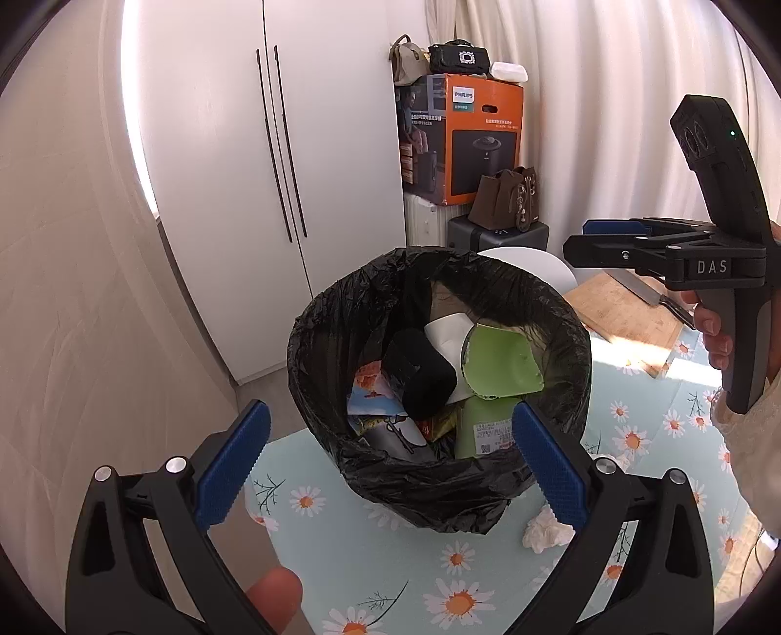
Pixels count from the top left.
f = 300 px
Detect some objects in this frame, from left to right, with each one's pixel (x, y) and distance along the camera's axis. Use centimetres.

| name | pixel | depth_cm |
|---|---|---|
| white wardrobe | [268, 127] | 84.2 |
| black trash bin | [350, 325] | 30.3 |
| white cup | [447, 334] | 31.0 |
| orange cardboard box | [455, 130] | 90.8 |
| black suitcase | [462, 234] | 113.0 |
| green broken cup | [497, 363] | 28.1 |
| brown handbag | [507, 199] | 96.6 |
| crumpled white tissue | [544, 531] | 21.2 |
| wooden cutting board | [622, 310] | 46.9 |

